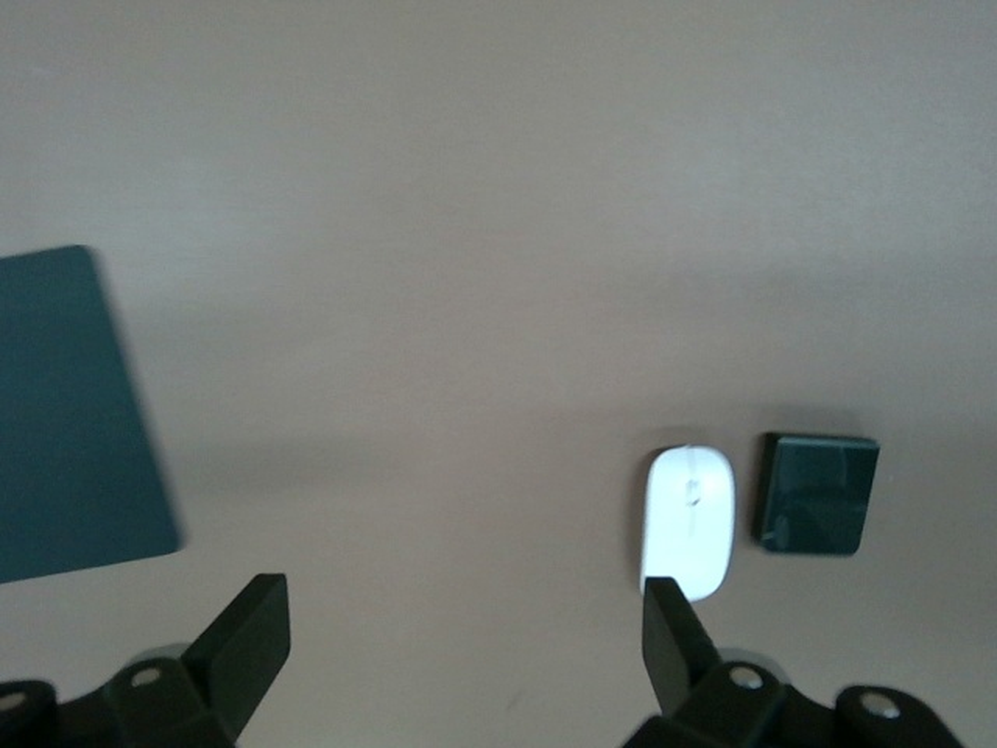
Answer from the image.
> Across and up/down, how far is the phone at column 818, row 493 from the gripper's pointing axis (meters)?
The sideways and vertical offset from the gripper's axis to the phone at column 818, row 493 is 0.223 m right and 0.035 m down.
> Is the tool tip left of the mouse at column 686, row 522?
Yep
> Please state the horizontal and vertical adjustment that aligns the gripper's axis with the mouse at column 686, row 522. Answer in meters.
In the gripper frame, pointing the fingers straight at the mouse at column 686, row 522 calls for a shift of 0.129 m right and 0.050 m down.
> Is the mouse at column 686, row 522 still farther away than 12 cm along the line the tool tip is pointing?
Yep
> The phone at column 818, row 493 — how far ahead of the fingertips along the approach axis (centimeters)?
Only counting the approach direction, the phone at column 818, row 493 is forward of the fingertip plane by 23.9 cm.
